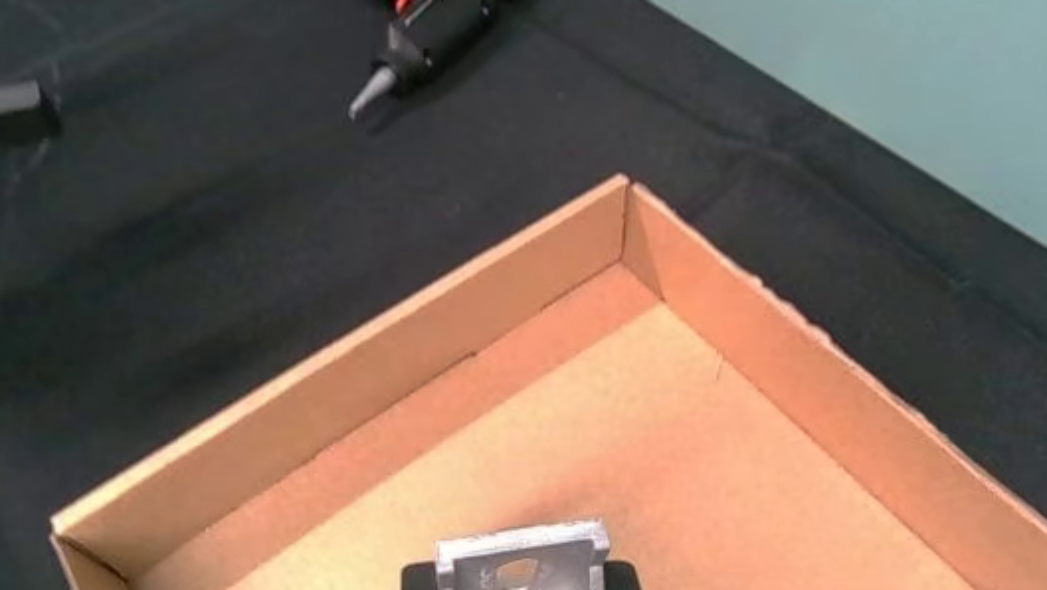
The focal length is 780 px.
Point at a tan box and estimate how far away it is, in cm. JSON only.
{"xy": [596, 369], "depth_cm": 26.0}
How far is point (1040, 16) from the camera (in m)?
0.36
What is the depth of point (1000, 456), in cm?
23.2
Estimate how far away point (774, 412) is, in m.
0.24
